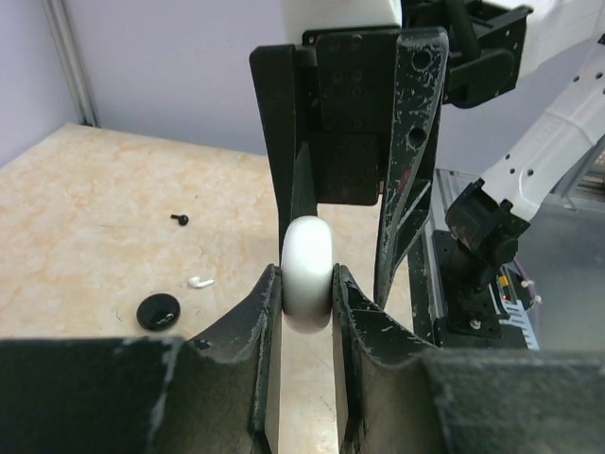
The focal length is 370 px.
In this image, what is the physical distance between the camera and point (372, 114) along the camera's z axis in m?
0.188

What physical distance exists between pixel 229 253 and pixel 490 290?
0.379 meters

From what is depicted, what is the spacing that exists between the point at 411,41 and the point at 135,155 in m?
0.669

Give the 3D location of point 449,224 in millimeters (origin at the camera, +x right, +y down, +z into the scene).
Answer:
(186, -4, 482)

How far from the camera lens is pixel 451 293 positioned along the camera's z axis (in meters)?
0.512

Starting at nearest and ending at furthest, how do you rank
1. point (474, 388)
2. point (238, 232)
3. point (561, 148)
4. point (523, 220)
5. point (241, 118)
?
point (474, 388)
point (561, 148)
point (523, 220)
point (238, 232)
point (241, 118)

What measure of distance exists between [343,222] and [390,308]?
180mm

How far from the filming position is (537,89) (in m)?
0.655

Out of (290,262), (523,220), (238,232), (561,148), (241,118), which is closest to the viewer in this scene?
(290,262)

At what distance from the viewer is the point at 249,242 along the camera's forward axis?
559mm

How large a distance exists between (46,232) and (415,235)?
1.782 feet

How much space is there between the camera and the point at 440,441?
33 millimetres

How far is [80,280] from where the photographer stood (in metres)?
0.473

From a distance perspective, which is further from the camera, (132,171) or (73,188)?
(132,171)

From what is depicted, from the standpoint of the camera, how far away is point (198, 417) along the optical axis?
0.043 meters

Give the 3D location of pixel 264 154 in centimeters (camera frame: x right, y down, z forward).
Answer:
(-9.5, -16.1, 81.6)

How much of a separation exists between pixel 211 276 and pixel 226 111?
0.407m

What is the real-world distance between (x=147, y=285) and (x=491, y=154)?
675 mm

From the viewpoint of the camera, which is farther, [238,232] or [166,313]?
[238,232]

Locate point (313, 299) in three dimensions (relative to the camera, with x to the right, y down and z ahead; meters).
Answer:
(0.002, 0.026, 0.135)

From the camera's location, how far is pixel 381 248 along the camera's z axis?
16.8cm

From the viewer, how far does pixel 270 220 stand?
1.981 feet

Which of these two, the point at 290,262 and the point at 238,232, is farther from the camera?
the point at 238,232
